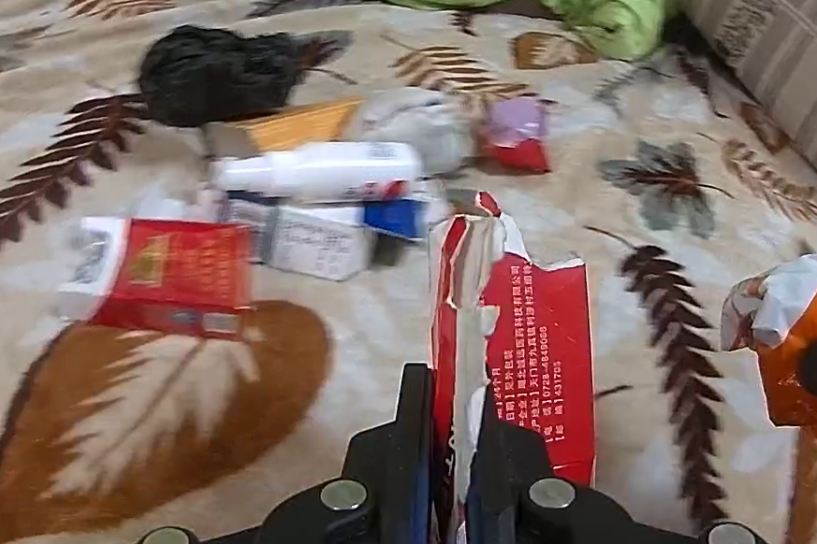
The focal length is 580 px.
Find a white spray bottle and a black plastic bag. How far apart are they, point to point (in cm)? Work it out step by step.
White spray bottle: pixel (319, 172), depth ≈ 26.5 cm
Black plastic bag: pixel (216, 72), depth ≈ 26.7 cm
Offset in the image plane ≈ 7.8 cm
Depth offset = 26.7 - 26.5 = 0.2 cm
Straight-line distance = sqrt(offset in the image plane^2 + depth offset^2) = sqrt(7.8^2 + 0.2^2) = 7.8 cm
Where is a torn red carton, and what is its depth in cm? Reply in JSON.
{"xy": [511, 348], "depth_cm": 11.8}
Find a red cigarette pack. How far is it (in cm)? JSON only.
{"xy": [160, 278], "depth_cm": 22.8}
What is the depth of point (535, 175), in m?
0.42
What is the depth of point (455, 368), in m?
0.09
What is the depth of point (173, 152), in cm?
32.1
